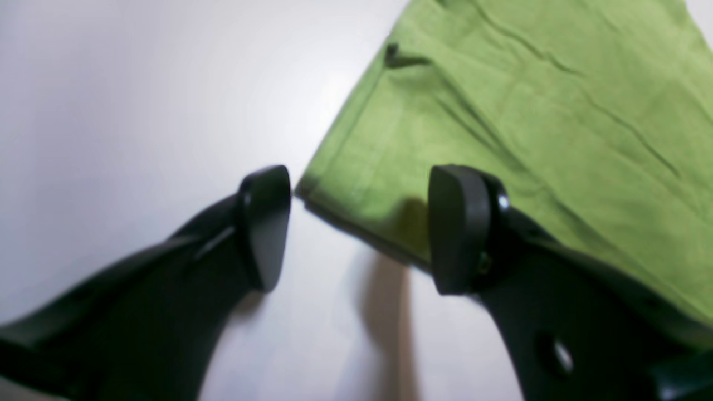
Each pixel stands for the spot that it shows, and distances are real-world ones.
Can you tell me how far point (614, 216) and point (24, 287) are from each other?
266 millimetres

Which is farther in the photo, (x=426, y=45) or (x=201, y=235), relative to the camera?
(x=426, y=45)

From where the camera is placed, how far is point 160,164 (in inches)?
4.56

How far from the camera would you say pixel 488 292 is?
3.35 inches

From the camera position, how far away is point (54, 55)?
4.25 inches

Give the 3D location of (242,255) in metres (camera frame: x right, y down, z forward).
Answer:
(-0.033, 0.014, 0.082)

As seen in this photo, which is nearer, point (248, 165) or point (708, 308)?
point (248, 165)

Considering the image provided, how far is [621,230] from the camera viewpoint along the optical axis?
16.7cm

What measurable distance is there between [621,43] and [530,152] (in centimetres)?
10.4

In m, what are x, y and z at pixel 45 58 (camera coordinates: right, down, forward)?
(-0.115, -0.053, 0.107)

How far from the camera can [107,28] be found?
113 millimetres

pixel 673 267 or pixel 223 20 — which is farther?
pixel 673 267

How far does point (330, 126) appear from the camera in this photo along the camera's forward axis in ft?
0.438

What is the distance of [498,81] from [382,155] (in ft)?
0.251

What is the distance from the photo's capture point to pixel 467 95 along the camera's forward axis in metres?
0.144

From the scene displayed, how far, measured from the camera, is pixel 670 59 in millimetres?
193

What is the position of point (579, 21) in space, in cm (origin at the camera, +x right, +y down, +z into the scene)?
(12.6, -10.7, 17.4)

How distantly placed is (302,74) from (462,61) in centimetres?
7.9

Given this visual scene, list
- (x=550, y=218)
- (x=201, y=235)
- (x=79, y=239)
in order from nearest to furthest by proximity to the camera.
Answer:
(x=201, y=235) < (x=79, y=239) < (x=550, y=218)

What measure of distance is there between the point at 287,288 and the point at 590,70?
8.06 inches

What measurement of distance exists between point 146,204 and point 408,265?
10.9 centimetres

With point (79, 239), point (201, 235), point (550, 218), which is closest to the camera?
point (201, 235)

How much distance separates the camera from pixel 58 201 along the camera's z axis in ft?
0.350
